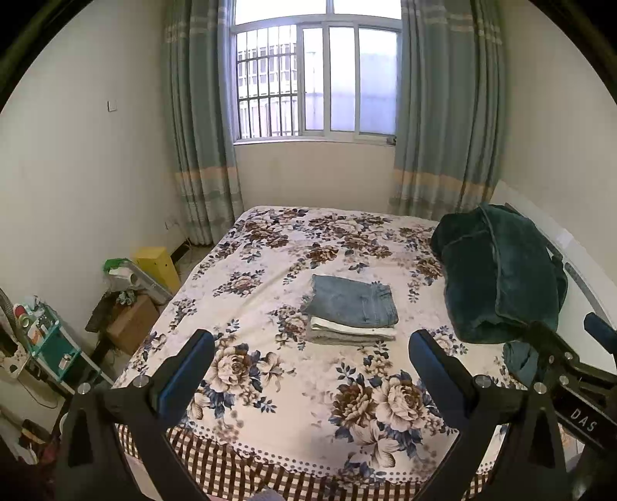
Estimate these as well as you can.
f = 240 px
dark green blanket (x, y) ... (501, 273)
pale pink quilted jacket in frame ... No.
